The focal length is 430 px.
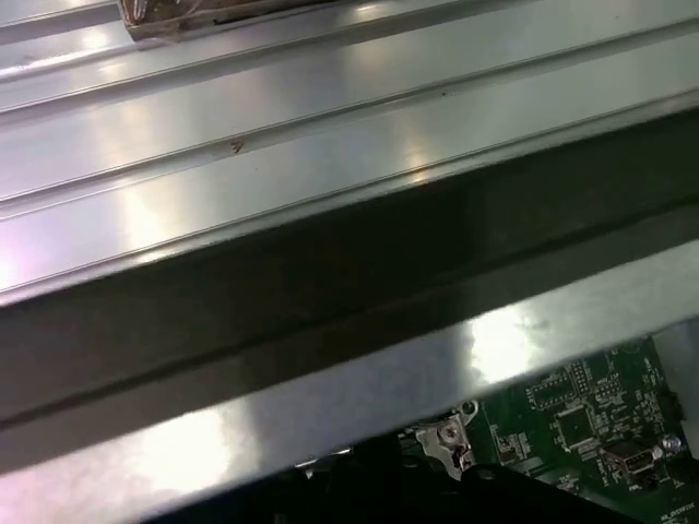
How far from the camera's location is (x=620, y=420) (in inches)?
7.81

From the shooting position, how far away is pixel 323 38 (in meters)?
0.220

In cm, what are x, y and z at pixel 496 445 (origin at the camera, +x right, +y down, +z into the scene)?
(6.5, 7.9, 19.0)

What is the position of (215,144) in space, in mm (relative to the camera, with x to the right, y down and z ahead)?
(-65, -60, 211)

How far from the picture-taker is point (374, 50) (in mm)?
223

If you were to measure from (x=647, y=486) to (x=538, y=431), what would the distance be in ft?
0.191

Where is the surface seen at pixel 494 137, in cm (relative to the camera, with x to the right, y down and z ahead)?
(7.7, -6.9, 22.8)

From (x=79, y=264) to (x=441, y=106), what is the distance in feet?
0.640

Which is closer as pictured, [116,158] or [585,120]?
[116,158]

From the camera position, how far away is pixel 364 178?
21.9 centimetres

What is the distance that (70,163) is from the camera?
7.92 inches

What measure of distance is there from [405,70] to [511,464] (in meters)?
0.198

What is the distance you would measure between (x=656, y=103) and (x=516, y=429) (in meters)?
0.199

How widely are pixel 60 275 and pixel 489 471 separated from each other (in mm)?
197

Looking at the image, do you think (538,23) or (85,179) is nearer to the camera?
(85,179)

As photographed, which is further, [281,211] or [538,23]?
[538,23]

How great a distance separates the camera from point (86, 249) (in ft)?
0.658

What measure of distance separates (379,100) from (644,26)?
16.3 centimetres

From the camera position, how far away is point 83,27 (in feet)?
0.677

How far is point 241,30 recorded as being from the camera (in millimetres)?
215

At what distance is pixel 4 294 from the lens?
19.4 centimetres
